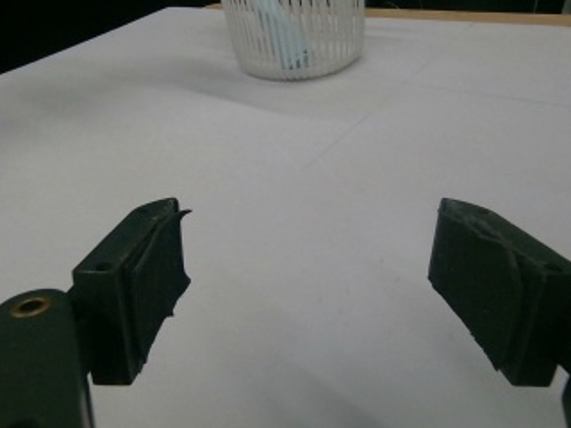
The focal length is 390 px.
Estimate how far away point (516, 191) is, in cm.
19.4
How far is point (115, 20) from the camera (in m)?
0.694
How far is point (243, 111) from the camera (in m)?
0.313
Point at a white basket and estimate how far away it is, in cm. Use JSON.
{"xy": [297, 36], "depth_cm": 31.1}
